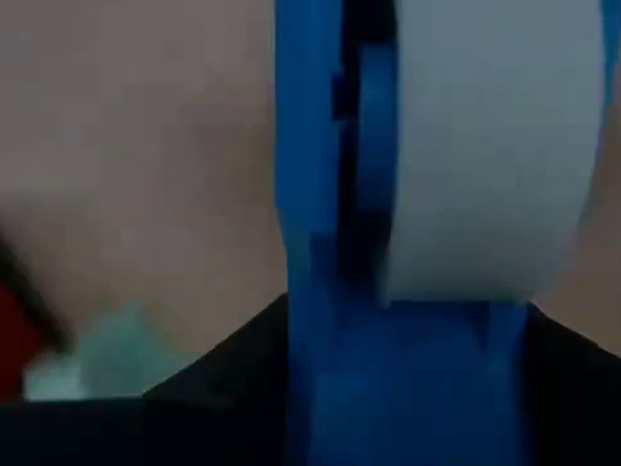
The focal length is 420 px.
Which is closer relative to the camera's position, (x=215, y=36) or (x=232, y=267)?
(x=215, y=36)

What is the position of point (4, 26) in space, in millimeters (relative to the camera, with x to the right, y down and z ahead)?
(-88, -59, 130)

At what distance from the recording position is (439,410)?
0.07 metres

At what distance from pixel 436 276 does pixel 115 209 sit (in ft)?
0.41

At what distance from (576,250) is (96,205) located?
6.04 inches

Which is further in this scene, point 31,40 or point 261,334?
point 31,40

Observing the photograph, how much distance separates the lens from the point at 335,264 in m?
0.07

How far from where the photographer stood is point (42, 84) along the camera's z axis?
13.6 centimetres

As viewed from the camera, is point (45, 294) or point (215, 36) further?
point (45, 294)

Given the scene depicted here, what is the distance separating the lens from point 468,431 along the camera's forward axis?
0.225ft

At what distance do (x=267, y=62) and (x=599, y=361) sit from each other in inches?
3.96

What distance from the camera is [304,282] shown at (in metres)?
0.07

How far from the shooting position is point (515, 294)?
61mm

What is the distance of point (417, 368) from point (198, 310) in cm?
10.9

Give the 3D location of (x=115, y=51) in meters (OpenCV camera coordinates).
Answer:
(-0.054, -0.051, 0.124)

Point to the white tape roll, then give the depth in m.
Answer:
(497,143), 0.050 m

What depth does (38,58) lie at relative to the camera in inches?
5.19

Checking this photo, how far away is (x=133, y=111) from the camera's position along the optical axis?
0.13 m
